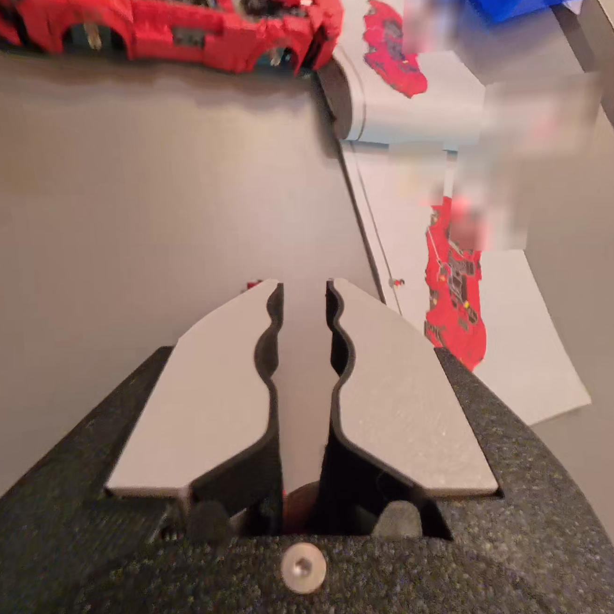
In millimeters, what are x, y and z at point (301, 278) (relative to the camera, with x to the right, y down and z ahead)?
(-2, -14, 185)

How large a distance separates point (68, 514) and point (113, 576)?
0.017 metres

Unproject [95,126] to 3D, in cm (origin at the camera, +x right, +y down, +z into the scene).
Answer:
(-9.3, -8.0, 16.8)

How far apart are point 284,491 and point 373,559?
0.110 meters

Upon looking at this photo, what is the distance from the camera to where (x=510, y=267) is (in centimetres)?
24.8

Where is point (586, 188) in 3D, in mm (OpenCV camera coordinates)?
(239, -100, 318)

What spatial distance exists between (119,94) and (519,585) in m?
0.219

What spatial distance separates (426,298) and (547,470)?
0.151 meters

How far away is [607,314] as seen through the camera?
0.897 feet

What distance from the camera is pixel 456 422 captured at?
7.5cm

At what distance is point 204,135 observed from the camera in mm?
188

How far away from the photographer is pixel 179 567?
1.96 inches

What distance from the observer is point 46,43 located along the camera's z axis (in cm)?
16.1

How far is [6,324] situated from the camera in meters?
0.134

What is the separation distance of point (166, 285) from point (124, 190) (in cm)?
4.6

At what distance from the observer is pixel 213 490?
2.57 inches

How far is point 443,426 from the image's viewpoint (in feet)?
0.244
